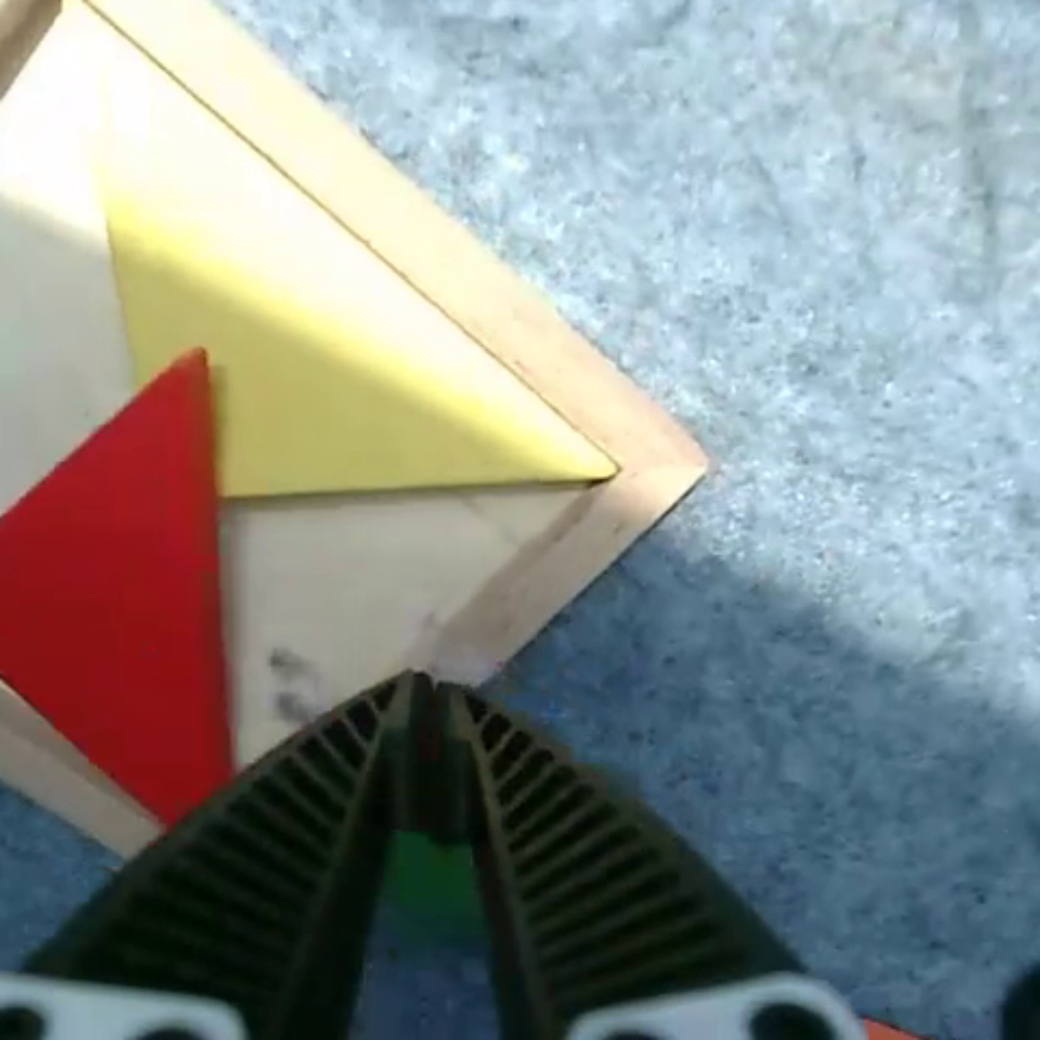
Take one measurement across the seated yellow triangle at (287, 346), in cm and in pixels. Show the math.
Physical size ≈ 3.4 cm
Edges: (217, 428), (369, 253)
Apparent size = √((369 - 217)² + (428 - 253)²) = 232 px
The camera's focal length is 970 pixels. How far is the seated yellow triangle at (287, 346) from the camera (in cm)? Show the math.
Distance = focal length × physical size / apparent size = 970 × 3.4 / 232 = 14.2 cm
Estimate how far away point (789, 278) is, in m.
0.142
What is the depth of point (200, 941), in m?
0.081
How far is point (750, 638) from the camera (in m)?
0.163
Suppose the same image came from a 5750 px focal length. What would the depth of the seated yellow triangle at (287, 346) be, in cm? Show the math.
Distance = focal length × physical size / apparent size = 5750 × 3.4 / 232 = 84.3 cm
